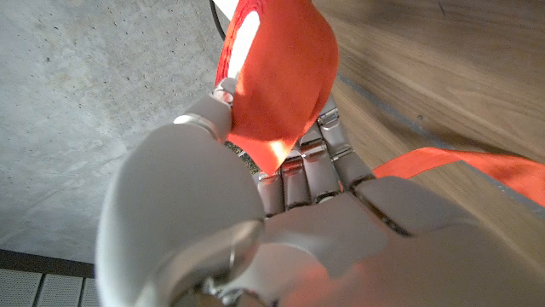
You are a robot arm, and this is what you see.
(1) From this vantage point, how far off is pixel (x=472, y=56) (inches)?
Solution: about 9.9 in
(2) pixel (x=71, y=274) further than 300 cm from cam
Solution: no
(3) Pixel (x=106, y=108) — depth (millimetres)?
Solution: about 705 mm
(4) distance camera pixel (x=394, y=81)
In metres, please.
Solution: about 0.382 m
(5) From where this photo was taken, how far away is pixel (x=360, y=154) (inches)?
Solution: about 25.4 in
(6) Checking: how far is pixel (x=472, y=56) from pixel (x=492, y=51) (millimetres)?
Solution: about 21 mm
